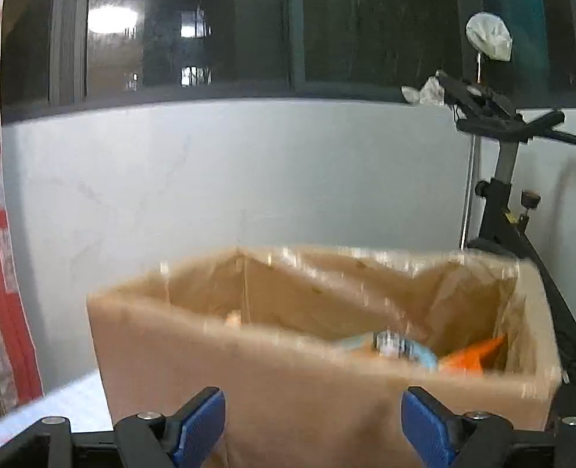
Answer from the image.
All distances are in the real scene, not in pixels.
**Tell me the distance between the point at (28, 106) and the point at (346, 371). Roughly is fine.**
1.4 meters

**depth of the point at (197, 95)
Roughly is fine.**
1.3 meters

**please estimate depth for the point at (269, 62)
Roughly is fine.**
1.4 meters

**Between the point at (426, 60) and the point at (346, 371), which is at greater depth?**
the point at (426, 60)

**Give me the range from the camera to the point at (28, 106). Roughly is fine.**
1.1 meters

**What's the distance from my viewpoint to the point at (405, 220)? Roughly is fine.**
1.4 meters

**Estimate, in the real 3D scene, the distance from the point at (269, 62) to the point at (426, 60). Roughly is fine.**
0.7 meters

